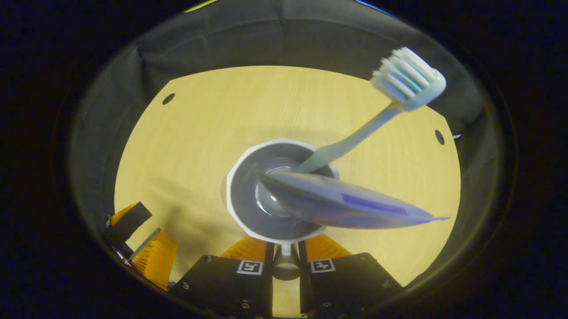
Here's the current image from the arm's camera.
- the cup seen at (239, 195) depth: 10 centimeters
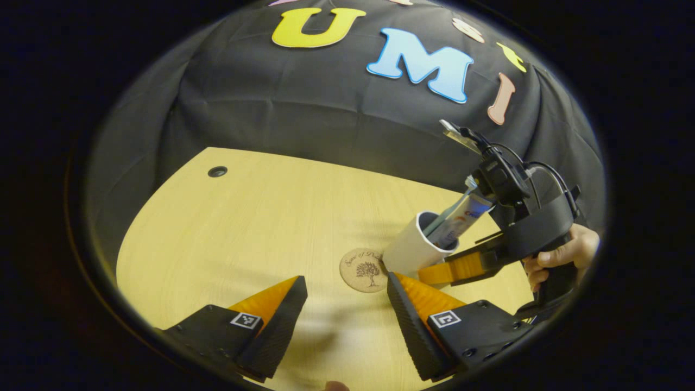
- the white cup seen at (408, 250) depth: 26 centimeters
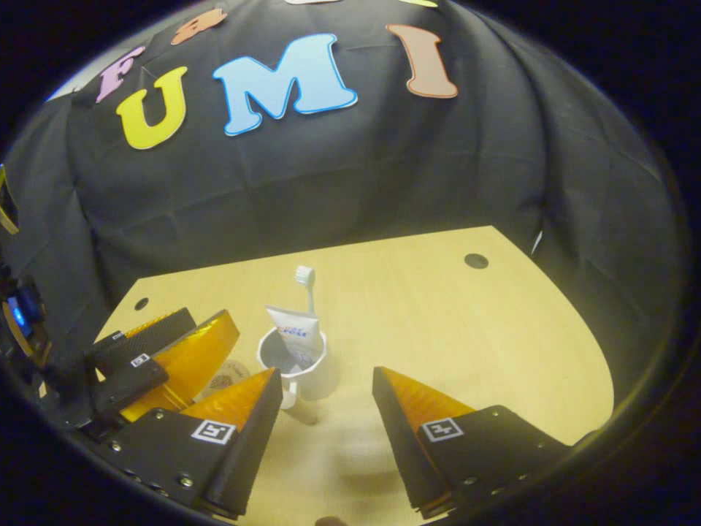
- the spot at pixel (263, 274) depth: 50 centimeters
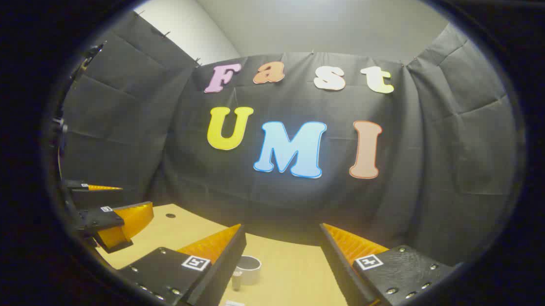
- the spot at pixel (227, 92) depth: 87 centimeters
